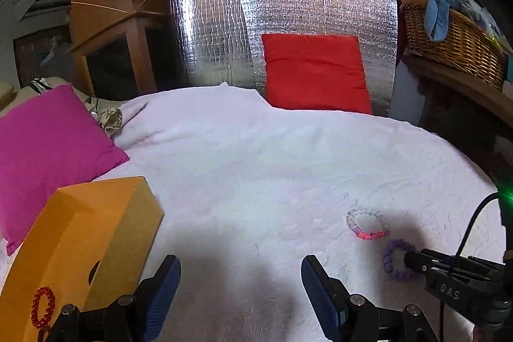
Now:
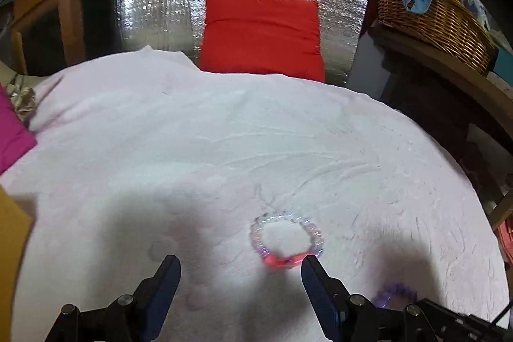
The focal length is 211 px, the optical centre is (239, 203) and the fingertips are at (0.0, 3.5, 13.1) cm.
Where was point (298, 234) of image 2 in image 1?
[375, 221]
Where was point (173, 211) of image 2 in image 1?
[291, 209]
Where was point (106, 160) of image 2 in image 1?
[218, 176]
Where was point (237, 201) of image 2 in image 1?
[333, 203]
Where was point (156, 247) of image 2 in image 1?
[284, 231]
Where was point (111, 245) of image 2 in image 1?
[248, 232]
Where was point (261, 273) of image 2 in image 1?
[358, 243]
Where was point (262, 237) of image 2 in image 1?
[354, 223]
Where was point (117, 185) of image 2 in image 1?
[236, 193]
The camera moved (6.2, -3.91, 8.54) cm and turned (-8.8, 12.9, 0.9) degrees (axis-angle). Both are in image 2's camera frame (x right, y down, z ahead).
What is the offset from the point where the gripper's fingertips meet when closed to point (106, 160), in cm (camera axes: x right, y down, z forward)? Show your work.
Match in image 1: (218, 176)
Lens distortion: too large to triangulate
Depth by eye ≈ 21.3 cm
Right of the camera ≈ -15.9 cm
Down from the camera ≈ -5.1 cm
From the fingertips = (right, down, depth) - fingertips = (-15.9, -5.1, 21.3) - (0.0, 3.5, 13.1) = (-15.9, -8.6, 8.2) cm
Would closing now pinch that exact spot? no
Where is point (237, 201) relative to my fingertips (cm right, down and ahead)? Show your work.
Match in image 1: (333, 203)
Lens distortion: too large to triangulate
Depth by eye ≈ 18.0 cm
Right of the camera = (x - centre x) * depth / focal length = (237 - 239) * 18.0 / 211 = -0.2 cm
Down from the camera = (y - centre y) * depth / focal length = (201 - 203) * 18.0 / 211 = -0.2 cm
From the fingertips = (right, down, depth) - fingertips = (-0.2, -0.2, 18.0) - (0.0, 3.5, 13.1) = (-0.2, -3.7, 4.9) cm
Would closing now pinch that exact spot? no
